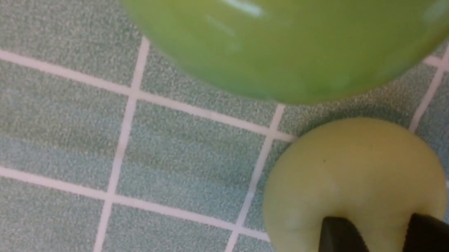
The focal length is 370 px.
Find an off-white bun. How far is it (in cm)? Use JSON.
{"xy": [357, 172], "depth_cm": 11.0}
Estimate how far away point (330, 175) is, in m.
0.112
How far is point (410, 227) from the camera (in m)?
0.112
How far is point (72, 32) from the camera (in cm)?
11.5
